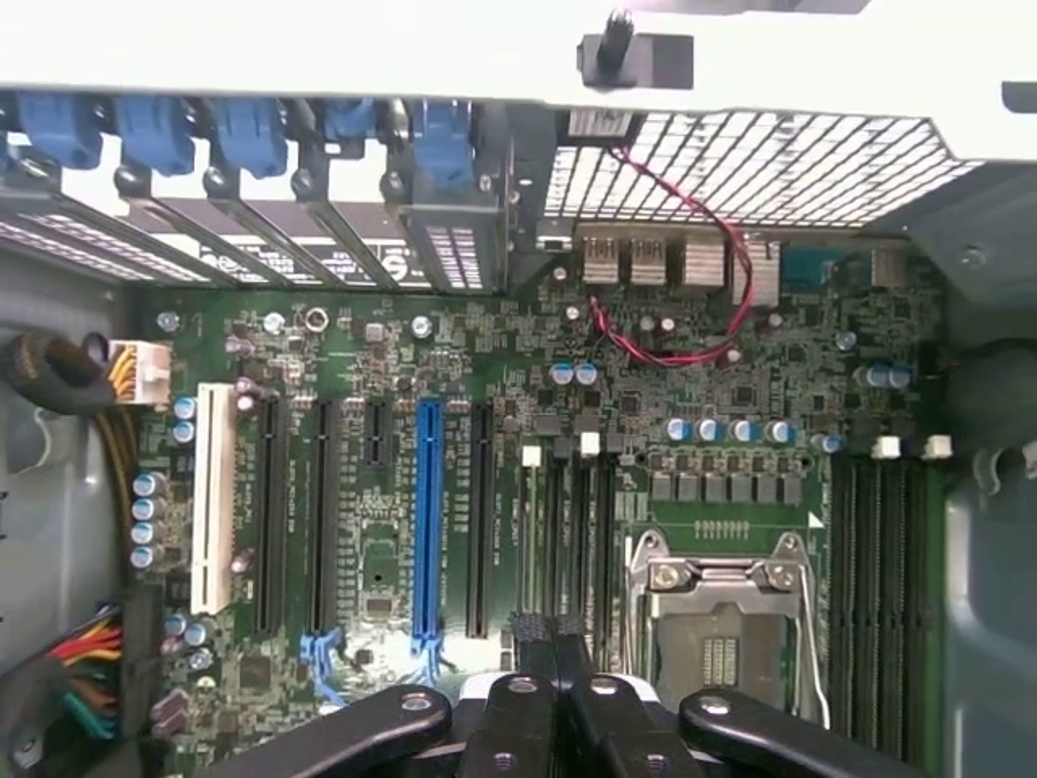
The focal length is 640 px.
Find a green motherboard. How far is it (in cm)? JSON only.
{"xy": [485, 485], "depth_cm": 24.5}
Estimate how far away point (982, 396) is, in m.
0.237
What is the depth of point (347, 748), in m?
0.079
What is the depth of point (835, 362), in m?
0.257
